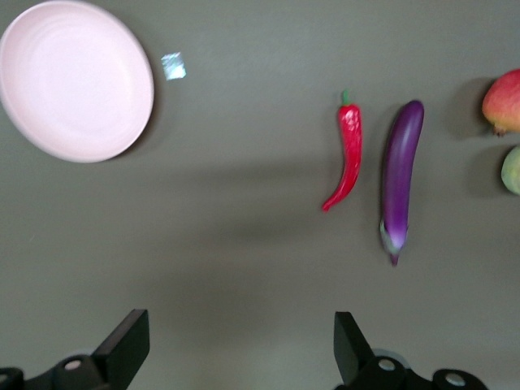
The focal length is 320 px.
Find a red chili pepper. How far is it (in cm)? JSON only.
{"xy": [349, 114], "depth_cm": 42.8}
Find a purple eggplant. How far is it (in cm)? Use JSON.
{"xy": [405, 132], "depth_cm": 42.6}
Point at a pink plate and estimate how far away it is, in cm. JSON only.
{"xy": [76, 81], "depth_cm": 42.4}
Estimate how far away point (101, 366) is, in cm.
11.1
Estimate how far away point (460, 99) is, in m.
0.450
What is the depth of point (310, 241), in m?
0.506
